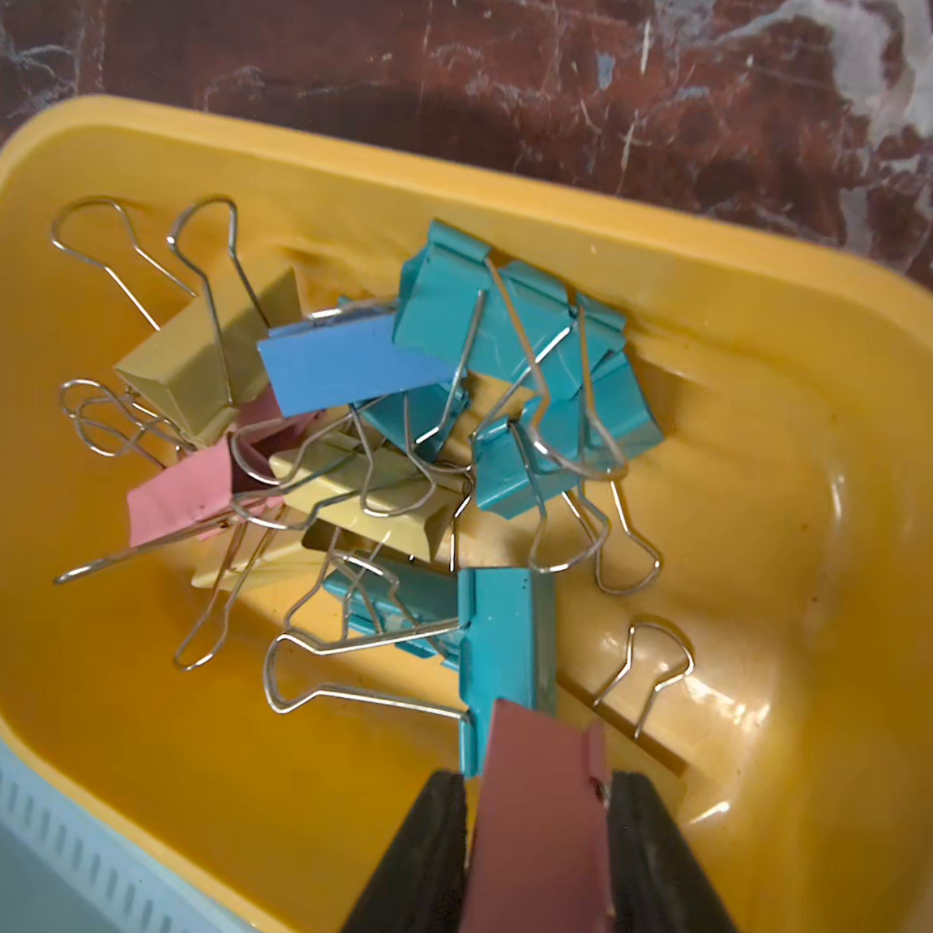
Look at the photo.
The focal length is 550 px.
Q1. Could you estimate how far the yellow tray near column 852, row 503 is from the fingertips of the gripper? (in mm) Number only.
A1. 101

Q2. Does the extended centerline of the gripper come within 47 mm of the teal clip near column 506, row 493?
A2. yep

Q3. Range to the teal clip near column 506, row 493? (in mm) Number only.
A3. 149

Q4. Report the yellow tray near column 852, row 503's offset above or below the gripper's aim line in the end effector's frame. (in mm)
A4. up 22

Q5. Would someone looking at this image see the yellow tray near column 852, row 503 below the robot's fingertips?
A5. nope

